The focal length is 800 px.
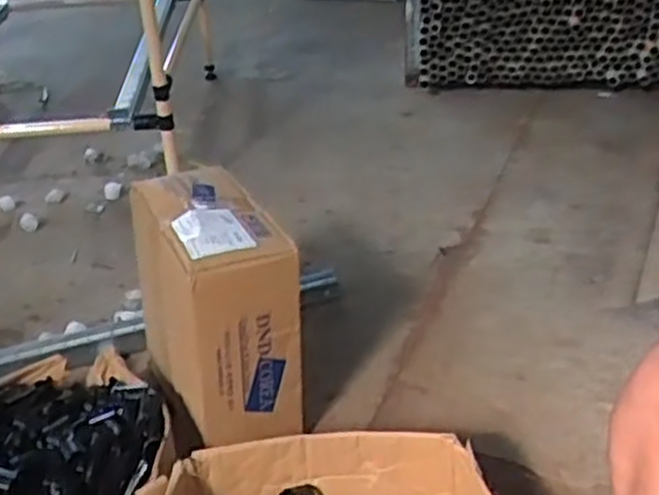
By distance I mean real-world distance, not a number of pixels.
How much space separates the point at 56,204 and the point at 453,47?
1.13 m

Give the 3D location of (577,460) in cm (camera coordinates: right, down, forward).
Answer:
(32.0, 27.5, 103.3)

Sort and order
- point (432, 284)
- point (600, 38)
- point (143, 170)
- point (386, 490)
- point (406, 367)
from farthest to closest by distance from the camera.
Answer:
point (600, 38)
point (143, 170)
point (432, 284)
point (406, 367)
point (386, 490)

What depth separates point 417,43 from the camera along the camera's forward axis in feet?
7.09

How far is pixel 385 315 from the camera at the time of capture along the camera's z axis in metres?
1.35

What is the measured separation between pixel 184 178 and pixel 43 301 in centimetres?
46.7

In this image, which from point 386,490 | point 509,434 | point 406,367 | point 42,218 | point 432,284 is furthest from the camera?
point 42,218

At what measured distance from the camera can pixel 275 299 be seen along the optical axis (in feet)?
3.10

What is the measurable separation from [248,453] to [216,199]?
12.63 inches

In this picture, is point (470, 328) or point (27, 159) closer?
point (470, 328)

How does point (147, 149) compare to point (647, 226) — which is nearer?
point (647, 226)

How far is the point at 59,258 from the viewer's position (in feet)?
5.10

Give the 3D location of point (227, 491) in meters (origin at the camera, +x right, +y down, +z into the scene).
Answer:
(-0.115, 0.276, 0.907)

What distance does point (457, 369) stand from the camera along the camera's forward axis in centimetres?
120.4

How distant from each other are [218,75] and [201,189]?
1.43 meters

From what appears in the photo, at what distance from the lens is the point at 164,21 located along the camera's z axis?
2.23m

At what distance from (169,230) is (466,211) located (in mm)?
820

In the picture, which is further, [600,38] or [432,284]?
[600,38]

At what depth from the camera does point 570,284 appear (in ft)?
4.54

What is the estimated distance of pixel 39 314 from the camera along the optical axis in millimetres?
1353

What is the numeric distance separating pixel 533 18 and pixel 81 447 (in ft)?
5.59

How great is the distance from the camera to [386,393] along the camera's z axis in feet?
3.78

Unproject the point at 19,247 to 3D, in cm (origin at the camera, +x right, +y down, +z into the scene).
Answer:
(-61.8, 0.0, 158.9)
